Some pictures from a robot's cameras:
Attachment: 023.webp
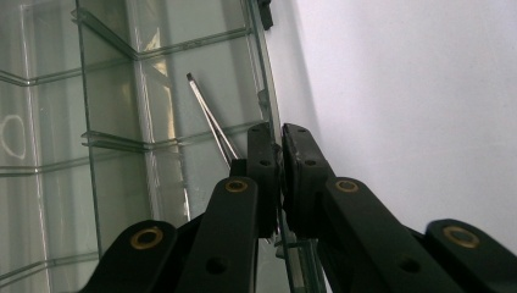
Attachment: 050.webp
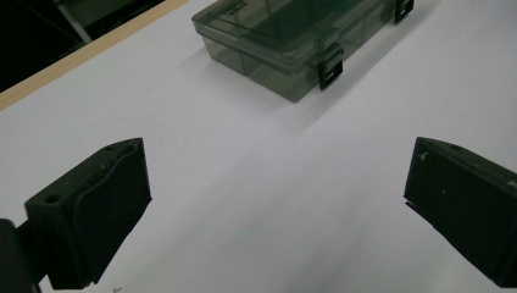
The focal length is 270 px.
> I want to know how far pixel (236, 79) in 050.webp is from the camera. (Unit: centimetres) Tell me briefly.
26.2 centimetres, roughly.
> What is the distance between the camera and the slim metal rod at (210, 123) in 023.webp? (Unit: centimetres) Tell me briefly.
Around 13.0 centimetres.
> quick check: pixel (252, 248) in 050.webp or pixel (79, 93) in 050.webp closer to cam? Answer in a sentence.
The closer one is pixel (252, 248) in 050.webp.
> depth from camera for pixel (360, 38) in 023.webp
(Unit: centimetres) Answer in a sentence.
It's about 12.5 centimetres away.
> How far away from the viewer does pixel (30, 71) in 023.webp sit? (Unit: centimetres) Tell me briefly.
About 14.6 centimetres.
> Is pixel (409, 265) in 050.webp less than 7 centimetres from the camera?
Nope
